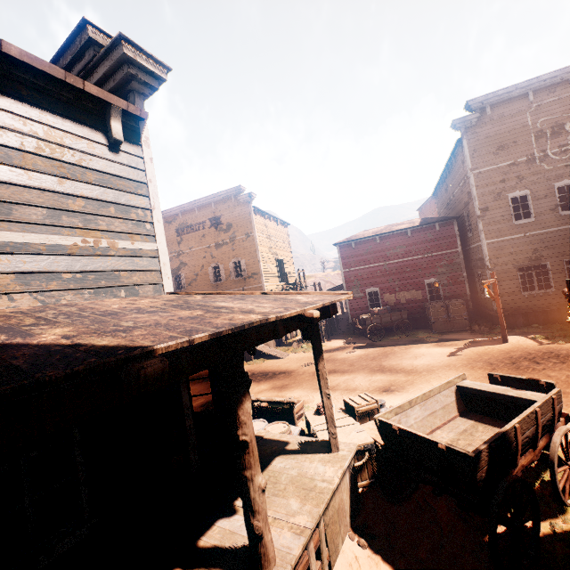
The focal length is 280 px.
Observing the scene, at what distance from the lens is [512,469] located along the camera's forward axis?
4.04 meters

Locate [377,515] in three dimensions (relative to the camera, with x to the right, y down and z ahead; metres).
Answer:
(1.57, 3.92, 4.85)

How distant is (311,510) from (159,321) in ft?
11.0

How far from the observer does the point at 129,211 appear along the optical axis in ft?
14.1

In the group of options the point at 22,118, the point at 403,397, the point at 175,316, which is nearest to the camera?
the point at 175,316

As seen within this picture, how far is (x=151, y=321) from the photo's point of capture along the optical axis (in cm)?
255

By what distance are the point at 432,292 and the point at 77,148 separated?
2156 cm

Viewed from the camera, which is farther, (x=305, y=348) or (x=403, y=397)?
(x=305, y=348)

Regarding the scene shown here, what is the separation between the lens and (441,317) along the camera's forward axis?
17609 millimetres

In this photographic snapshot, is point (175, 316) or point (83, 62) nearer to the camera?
point (175, 316)

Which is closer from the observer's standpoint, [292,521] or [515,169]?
[292,521]

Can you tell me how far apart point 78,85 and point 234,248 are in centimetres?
1912

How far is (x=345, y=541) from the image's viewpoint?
4.46 meters

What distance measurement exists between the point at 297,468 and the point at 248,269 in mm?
18375

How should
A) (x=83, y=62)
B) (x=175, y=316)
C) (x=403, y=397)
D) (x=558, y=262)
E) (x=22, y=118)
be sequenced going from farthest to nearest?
(x=558, y=262), (x=403, y=397), (x=83, y=62), (x=22, y=118), (x=175, y=316)

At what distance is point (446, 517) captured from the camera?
15.1 feet

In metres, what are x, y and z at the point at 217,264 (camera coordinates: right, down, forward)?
(-5.51, -1.71, 23.34)

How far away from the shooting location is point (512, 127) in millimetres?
15438

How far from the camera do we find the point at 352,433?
6.02 metres

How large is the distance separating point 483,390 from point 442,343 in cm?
1090

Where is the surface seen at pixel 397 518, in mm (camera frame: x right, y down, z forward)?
(1862, 3864, 4711)

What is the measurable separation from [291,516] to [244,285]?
760 inches

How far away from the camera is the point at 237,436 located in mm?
3137
